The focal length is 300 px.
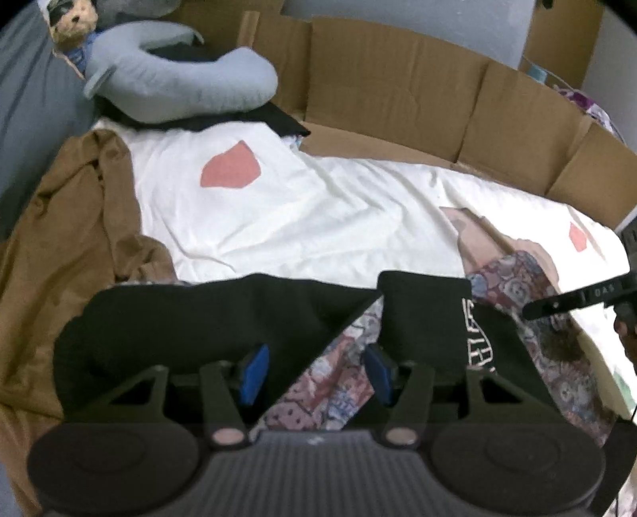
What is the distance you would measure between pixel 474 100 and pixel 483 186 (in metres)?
0.17

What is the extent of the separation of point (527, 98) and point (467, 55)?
0.13 m

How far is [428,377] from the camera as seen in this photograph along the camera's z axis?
0.282ft

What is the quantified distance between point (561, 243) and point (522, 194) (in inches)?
4.95

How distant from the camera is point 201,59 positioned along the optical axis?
352mm

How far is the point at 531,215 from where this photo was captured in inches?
17.70

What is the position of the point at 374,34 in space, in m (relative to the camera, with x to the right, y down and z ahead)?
(0.089, -0.374, 0.327)

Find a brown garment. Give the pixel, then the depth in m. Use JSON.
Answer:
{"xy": [72, 247], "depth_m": 0.211}

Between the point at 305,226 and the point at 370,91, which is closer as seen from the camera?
the point at 305,226

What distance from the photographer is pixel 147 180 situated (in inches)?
11.37

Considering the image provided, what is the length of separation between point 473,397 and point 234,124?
427mm

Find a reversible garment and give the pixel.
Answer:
[303, 318]

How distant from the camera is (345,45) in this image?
0.35m

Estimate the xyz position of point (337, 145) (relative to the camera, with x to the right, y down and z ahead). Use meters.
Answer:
(0.037, -0.240, 0.489)

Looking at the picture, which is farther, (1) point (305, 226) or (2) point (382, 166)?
(2) point (382, 166)

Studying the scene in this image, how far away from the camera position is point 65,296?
183 mm

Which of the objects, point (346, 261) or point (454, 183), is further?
point (454, 183)

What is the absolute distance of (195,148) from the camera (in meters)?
0.32

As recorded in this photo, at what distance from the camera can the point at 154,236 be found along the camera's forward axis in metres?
0.27
